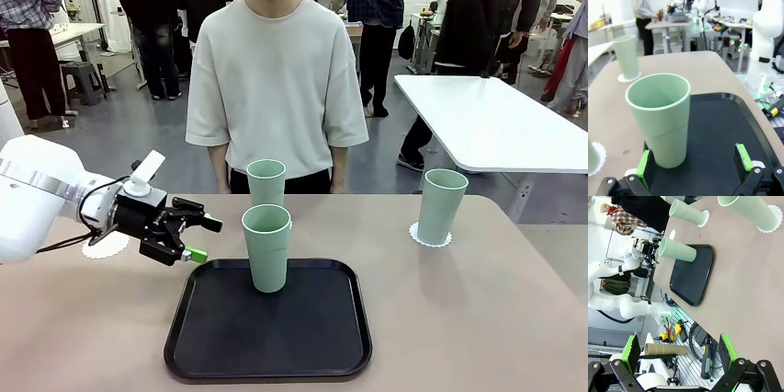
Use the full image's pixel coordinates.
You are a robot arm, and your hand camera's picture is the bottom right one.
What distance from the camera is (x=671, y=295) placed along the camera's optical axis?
0.833m

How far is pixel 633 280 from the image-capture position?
172.71 inches

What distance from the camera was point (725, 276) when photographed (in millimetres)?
487

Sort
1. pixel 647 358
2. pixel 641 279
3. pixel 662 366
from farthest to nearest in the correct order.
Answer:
pixel 641 279 → pixel 662 366 → pixel 647 358

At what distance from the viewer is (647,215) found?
5.492 ft

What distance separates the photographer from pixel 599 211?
10.508ft

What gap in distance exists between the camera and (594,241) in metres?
3.428

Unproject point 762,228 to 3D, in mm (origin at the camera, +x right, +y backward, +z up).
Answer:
(215, -348, 183)

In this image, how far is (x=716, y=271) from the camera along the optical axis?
0.532 m

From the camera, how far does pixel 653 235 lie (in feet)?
14.038

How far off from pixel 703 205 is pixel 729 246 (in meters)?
0.348

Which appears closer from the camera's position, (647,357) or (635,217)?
(647,357)

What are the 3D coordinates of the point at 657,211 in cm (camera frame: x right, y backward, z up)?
(-34.6, -167.7, 106.9)

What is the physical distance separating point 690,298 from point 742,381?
570 mm

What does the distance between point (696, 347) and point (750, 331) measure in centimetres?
48.7

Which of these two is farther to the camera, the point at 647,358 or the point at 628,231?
the point at 628,231

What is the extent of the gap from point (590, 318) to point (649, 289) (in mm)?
2131
